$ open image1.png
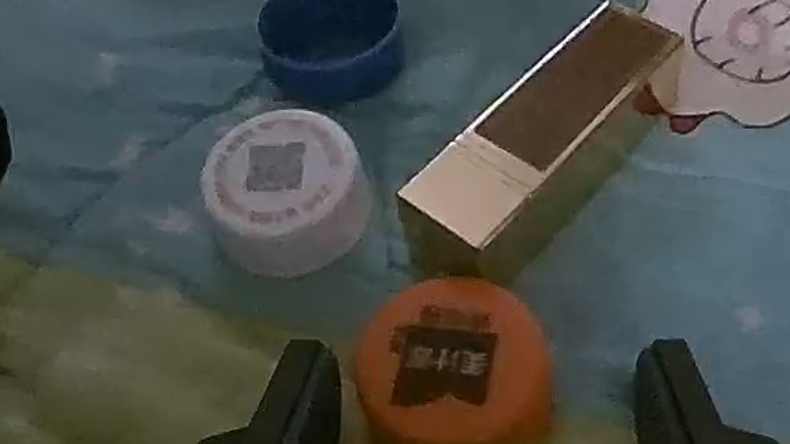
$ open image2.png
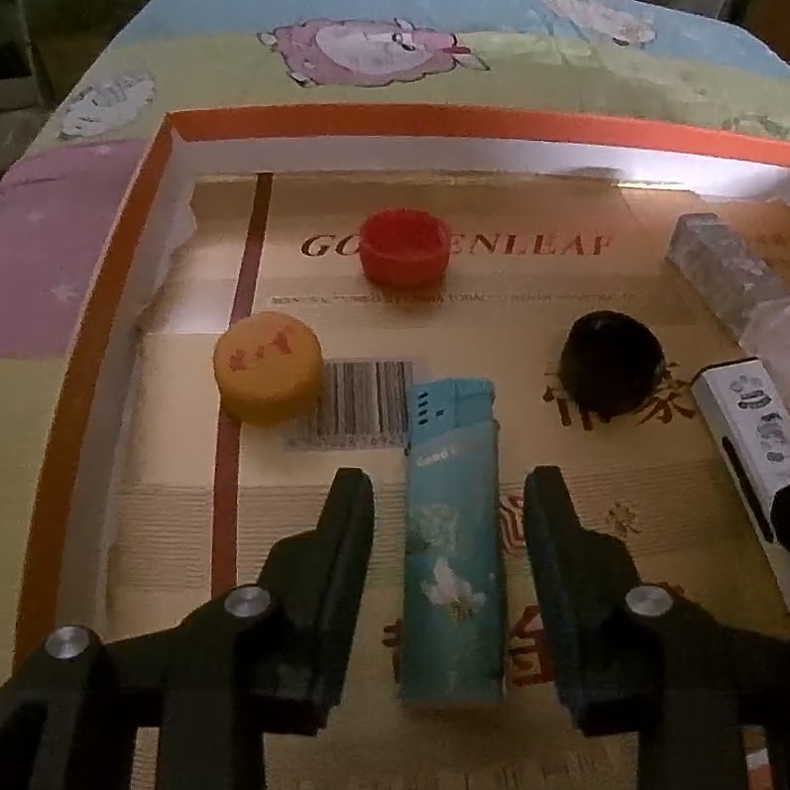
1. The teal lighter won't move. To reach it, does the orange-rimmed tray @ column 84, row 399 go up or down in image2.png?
Down.
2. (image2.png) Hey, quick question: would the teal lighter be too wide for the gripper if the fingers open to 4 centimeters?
No.
